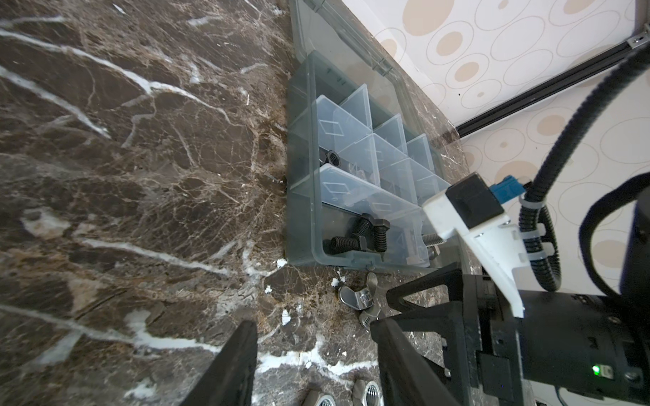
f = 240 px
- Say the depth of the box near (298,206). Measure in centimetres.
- 20.0 cm or so.
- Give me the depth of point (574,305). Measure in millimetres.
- Depth: 165 mm.
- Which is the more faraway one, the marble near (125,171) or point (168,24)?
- That would be point (168,24).
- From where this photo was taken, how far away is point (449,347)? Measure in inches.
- About 6.7 in.
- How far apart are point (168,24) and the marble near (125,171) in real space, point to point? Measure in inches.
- They're about 5.0 in apart.
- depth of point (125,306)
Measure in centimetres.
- It's 12.7 cm away.
